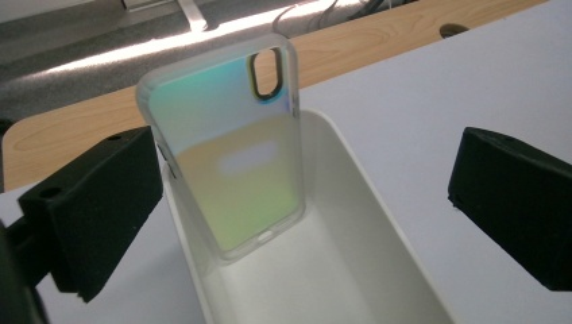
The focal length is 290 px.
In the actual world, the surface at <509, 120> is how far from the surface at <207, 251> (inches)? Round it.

13 inches.

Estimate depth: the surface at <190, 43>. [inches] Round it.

51 inches.

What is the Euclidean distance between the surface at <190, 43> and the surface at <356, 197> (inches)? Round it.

52 inches.

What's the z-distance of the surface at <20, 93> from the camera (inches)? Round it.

44 inches.

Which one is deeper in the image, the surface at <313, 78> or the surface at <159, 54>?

The surface at <159, 54>.

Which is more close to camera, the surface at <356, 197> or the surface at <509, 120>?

The surface at <356, 197>.

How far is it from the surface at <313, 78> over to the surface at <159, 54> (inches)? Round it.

44 inches.

